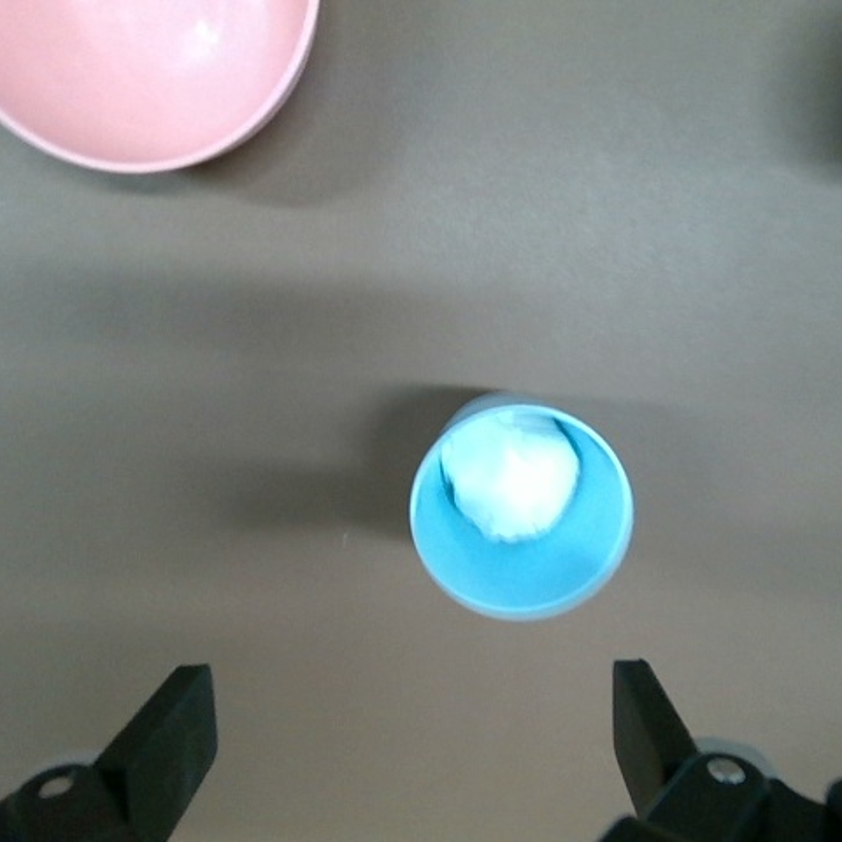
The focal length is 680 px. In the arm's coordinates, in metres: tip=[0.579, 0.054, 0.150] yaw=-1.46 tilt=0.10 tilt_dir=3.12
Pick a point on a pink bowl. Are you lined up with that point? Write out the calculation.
Pink bowl: at (121, 79)
Where the gripper would land: (432, 531)
Error right in the picture ≈ -0.120 m
Error up in the picture ≈ 0.170 m
Picture right, in the arm's axes = (cos(yaw), sin(yaw)) = (cos(-1.46), sin(-1.46)) = (0.111, -0.994)
Picture up, in the arm's axes = (-sin(yaw), cos(yaw)) = (0.994, 0.111)
Move = error right * picture right + error up * picture up = -0.120 * (0.111, -0.994) + 0.170 * (0.994, 0.111) = (0.156, 0.138) m
Goal = tip + move = (0.579, 0.054) + (0.156, 0.138) = (0.735, 0.192) m
Distance to move = sqrt(0.156^2 + 0.138^2) = 0.208 m
Lined up (within 0.02 m)? 0.208 >= 0.02, so no
